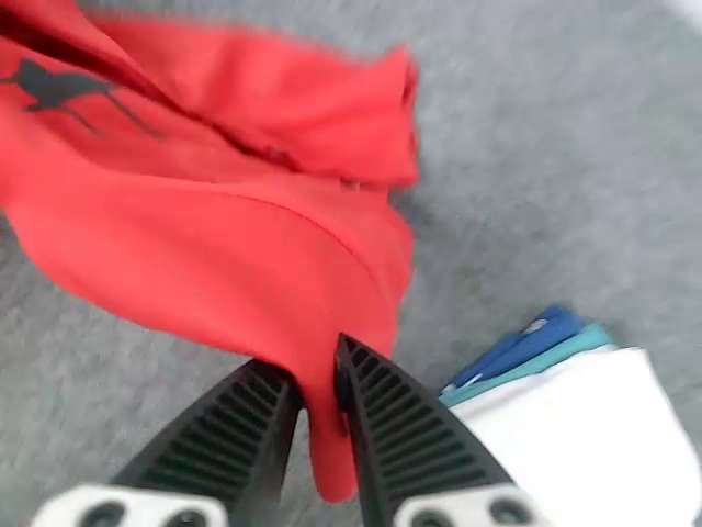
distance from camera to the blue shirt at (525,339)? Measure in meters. Approximately 0.328 meters
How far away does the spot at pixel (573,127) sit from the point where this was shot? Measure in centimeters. Approximately 36.2 centimeters
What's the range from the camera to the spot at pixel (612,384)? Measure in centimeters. Approximately 29.9 centimeters
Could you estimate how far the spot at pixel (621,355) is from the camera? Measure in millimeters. Approximately 306 millimeters
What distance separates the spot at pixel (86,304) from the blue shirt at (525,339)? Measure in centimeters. Approximately 26.8 centimeters
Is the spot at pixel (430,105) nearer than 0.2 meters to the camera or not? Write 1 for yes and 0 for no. 0
